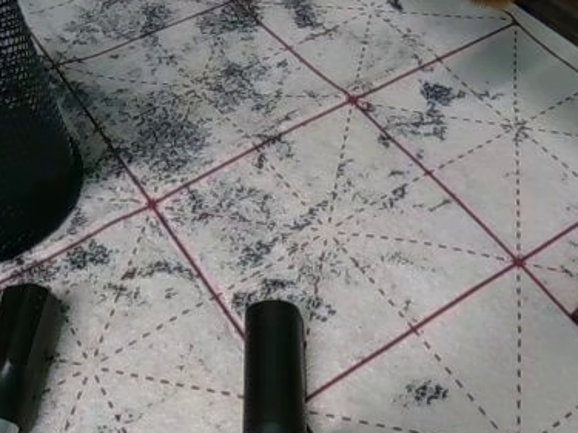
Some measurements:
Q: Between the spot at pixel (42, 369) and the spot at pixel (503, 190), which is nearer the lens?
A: the spot at pixel (42, 369)
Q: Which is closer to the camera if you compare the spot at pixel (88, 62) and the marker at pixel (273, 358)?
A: the marker at pixel (273, 358)
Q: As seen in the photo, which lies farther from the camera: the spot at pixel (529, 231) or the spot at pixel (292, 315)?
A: the spot at pixel (529, 231)
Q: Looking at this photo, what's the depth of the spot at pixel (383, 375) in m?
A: 0.198m
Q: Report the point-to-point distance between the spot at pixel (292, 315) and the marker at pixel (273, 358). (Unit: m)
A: 0.017m
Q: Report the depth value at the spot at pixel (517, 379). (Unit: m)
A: 0.198m
